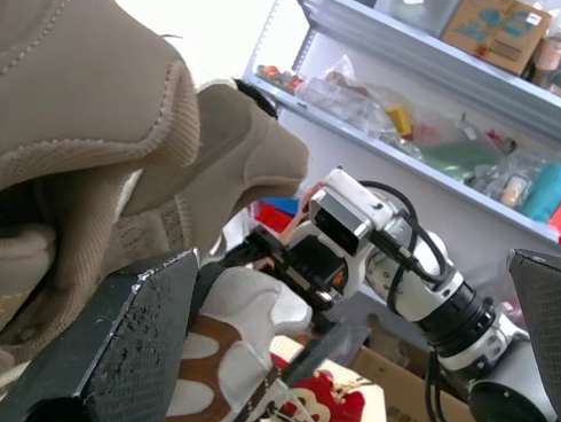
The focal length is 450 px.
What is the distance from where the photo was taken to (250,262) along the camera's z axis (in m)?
0.293

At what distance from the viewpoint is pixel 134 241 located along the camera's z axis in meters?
0.220

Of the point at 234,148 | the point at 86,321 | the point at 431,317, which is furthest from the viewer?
the point at 431,317

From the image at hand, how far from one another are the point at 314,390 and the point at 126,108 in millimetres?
478

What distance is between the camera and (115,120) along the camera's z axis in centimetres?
9.8

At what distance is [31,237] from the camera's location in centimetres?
12.5

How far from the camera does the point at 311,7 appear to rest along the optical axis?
1650 mm

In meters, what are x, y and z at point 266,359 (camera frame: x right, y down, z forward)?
(-0.007, 0.074, 0.224)

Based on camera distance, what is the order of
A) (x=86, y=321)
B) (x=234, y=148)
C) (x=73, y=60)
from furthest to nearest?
1. (x=234, y=148)
2. (x=73, y=60)
3. (x=86, y=321)

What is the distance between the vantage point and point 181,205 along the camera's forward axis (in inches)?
8.94

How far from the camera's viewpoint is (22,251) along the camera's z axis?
0.121 metres

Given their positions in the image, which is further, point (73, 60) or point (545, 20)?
point (545, 20)

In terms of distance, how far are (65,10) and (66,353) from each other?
0.228 ft

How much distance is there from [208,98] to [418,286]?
20.5 cm

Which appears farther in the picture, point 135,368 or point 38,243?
point 38,243

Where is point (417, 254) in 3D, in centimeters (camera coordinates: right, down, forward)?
(10.0, 3.1, 32.2)

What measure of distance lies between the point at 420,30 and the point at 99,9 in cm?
150.3

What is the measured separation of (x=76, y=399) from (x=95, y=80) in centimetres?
6.5

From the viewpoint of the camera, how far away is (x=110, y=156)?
9.9 cm

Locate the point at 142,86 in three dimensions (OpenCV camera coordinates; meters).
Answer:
(-0.030, -0.027, 0.102)

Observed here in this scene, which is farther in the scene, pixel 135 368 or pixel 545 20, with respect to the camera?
pixel 545 20

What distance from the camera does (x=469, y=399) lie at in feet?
1.154

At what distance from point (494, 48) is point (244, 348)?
1.440 metres
